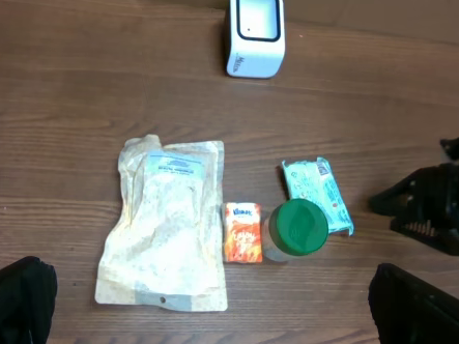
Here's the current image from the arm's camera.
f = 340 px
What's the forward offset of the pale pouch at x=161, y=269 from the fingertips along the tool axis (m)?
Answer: I'd say 0.232m.
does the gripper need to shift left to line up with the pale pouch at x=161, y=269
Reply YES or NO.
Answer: YES
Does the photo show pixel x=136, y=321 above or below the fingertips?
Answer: Pixel x=136, y=321 appears below the fingertips in the photo.
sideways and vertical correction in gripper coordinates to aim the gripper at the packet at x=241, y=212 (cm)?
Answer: The gripper should go 4.2cm right and 18.6cm down.
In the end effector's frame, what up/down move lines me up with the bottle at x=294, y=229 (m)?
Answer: Move 0.175m down.
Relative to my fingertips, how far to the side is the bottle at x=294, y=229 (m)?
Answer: Close to 0.099m right.
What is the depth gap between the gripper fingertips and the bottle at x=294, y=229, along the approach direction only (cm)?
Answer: The bottle at x=294, y=229: 24.5cm.
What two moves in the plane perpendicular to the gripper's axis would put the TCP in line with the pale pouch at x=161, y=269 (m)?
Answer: It's 0.058m left and 0.225m down.
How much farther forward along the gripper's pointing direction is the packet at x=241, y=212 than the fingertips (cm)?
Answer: Close to 29.4cm.
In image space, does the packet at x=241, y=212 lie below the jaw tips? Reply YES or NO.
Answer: NO.
